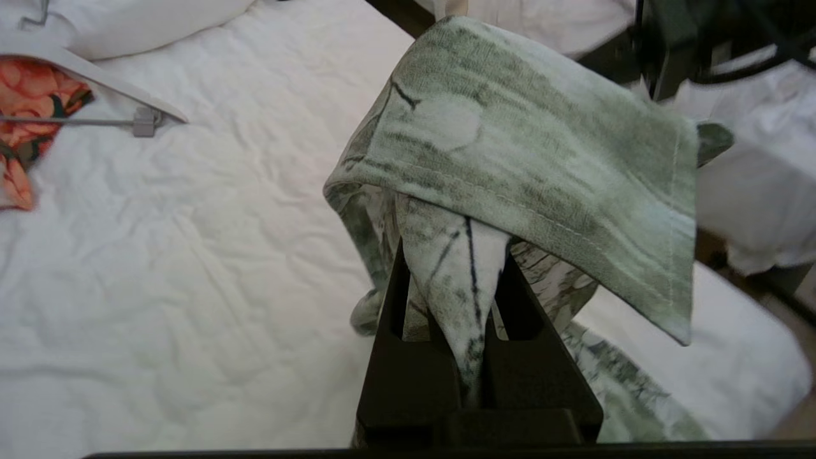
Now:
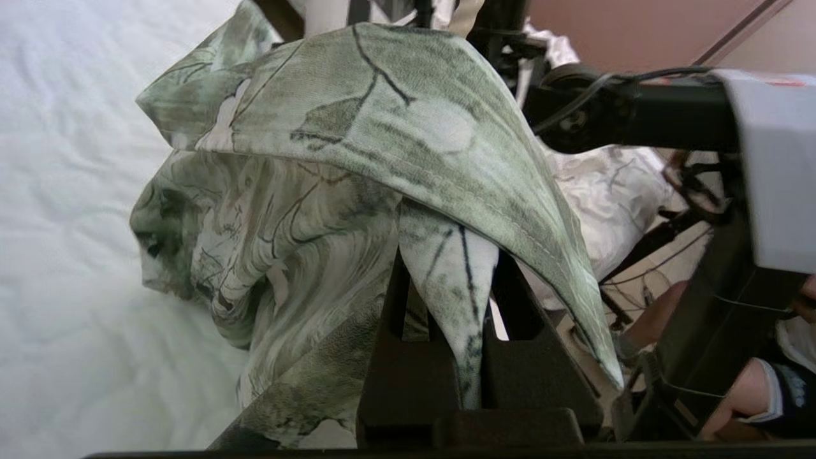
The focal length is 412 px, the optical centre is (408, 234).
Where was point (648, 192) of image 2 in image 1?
out of view
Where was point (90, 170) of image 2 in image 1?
[294, 204]
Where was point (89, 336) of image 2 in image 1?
[319, 342]
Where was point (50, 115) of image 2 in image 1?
[259, 165]
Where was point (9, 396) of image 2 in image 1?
[278, 392]
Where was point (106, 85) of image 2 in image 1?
[291, 129]
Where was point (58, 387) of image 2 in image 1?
[307, 385]
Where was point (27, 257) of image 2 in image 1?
[267, 282]
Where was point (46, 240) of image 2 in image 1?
[276, 267]
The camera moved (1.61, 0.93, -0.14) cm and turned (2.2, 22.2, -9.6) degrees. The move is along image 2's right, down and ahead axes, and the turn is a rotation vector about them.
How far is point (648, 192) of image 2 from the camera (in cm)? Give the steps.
Match in image 1: out of view, so can't triangulate
Estimated depth ≈ 132.1 cm
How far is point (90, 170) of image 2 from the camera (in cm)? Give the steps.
Match in image 1: (294, 204)
Lens distortion: small
Without the rotation = (294, 204) rotated by (-2.2, -22.2, 9.6) degrees = (99, 177)
Shift in x = 99 − 90 = 9 px, too small to triangulate
Estimated depth ≈ 48.7 cm
